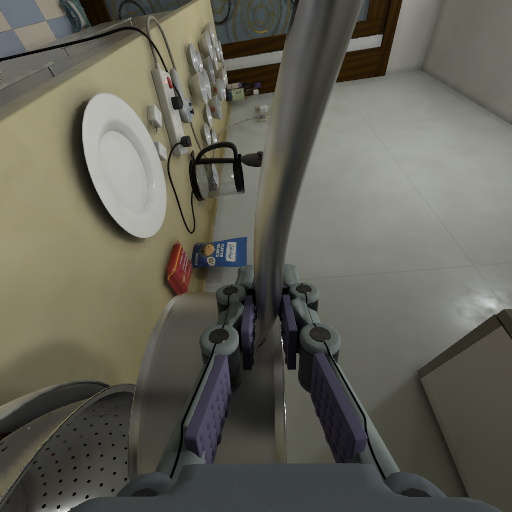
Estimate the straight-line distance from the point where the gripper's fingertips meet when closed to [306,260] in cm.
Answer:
75.5

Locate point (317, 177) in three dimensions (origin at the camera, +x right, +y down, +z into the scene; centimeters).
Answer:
(30.1, -38.4, 118.9)

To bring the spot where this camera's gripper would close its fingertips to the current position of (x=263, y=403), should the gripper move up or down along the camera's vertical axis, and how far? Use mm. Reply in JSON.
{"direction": "down", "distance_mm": 65}

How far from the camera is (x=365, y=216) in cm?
97.7

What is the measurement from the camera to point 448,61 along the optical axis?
1.661m

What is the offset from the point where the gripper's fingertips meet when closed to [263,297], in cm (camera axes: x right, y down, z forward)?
(-0.3, -0.4, -3.1)

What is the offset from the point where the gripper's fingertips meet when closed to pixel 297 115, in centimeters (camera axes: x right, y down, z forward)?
(0.3, -5.4, -8.4)

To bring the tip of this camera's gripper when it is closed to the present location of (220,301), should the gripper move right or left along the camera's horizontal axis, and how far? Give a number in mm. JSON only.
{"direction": "left", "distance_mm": 23}

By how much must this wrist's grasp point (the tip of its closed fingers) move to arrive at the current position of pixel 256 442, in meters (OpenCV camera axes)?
(-0.006, 0.084, 0.001)

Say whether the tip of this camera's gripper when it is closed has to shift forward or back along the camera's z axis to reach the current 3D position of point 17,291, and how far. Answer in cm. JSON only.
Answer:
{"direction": "forward", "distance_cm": 13.7}

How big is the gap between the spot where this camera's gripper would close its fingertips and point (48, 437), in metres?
0.164

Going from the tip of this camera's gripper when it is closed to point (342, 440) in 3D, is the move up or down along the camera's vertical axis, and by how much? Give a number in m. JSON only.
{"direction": "down", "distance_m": 0.027}

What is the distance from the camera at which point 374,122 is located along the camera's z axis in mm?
1482

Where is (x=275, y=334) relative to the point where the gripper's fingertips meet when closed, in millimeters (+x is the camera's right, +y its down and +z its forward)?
(7, 31, 28)

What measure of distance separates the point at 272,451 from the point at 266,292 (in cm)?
10.2

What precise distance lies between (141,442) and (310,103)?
7.20 inches

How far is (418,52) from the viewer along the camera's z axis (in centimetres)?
187.7

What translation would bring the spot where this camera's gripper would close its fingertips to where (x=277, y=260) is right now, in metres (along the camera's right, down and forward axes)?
(0.002, -0.021, -0.049)

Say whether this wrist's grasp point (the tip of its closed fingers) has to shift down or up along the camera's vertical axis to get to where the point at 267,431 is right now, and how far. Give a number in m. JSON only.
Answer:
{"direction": "down", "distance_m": 0.079}
